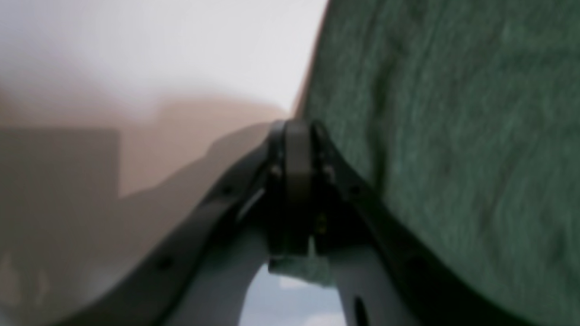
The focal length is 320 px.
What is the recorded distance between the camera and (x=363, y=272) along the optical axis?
0.075 m

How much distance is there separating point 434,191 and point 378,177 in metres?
0.030

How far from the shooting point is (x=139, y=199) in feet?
0.446

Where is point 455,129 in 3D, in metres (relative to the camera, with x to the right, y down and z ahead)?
(0.077, -0.016, 0.149)

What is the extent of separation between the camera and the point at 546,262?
167 mm

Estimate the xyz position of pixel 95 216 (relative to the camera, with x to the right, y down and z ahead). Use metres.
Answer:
(-0.081, 0.022, 0.135)

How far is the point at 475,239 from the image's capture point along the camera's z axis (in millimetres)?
160

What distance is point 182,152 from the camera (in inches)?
5.29

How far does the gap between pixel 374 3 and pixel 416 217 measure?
0.099 meters

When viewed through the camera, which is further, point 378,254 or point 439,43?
point 439,43

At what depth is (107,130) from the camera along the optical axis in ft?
0.422

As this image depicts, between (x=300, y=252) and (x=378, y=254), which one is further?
(x=300, y=252)

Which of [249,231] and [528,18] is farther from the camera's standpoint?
[528,18]

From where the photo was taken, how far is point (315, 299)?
0.515 feet

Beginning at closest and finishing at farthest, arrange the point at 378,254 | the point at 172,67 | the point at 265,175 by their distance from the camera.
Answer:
the point at 378,254
the point at 265,175
the point at 172,67

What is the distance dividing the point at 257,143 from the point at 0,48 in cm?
10.0

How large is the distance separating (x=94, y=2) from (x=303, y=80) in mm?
84

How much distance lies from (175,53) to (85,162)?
0.186 feet

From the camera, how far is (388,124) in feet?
0.471

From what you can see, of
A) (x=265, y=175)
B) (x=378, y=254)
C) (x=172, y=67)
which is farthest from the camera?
(x=172, y=67)

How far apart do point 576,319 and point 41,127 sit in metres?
0.280

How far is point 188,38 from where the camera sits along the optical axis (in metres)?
0.126

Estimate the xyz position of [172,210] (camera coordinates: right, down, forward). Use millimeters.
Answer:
(-50, 20, 139)
